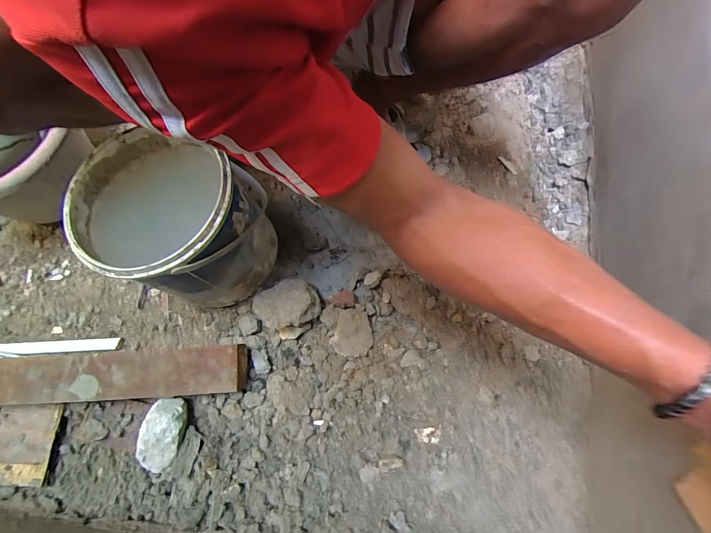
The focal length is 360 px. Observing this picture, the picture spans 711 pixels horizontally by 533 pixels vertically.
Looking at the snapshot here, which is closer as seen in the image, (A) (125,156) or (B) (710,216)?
(B) (710,216)

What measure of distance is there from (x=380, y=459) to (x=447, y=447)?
0.087 m

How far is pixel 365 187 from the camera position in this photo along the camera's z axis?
9.96 inches

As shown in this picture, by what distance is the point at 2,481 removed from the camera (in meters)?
0.451

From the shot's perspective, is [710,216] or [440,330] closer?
[710,216]

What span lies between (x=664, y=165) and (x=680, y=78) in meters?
0.099

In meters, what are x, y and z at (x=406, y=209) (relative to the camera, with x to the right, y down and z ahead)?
(0.039, -0.043, 0.273)

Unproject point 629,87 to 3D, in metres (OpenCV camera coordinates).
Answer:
(0.381, -0.249, 0.506)

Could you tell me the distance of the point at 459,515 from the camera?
0.434 meters

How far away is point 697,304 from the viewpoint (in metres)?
0.326

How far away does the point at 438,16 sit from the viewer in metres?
0.347

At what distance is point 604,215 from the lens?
1.692 feet

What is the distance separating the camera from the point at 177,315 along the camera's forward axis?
1.738ft

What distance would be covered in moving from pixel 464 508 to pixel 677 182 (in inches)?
17.15

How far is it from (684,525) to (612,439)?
4.26 inches

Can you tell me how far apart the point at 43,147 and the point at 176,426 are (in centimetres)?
36.8

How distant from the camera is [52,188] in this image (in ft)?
1.605

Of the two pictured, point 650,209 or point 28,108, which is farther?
point 650,209

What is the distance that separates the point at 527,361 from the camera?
19.39 inches

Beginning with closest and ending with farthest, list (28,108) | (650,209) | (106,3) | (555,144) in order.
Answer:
(106,3)
(28,108)
(650,209)
(555,144)

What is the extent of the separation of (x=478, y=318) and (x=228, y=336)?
0.357 m

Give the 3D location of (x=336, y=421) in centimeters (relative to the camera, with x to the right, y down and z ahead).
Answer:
(-2.4, 19.8, 46.4)

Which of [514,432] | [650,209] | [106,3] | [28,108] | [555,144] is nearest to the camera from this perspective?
[106,3]
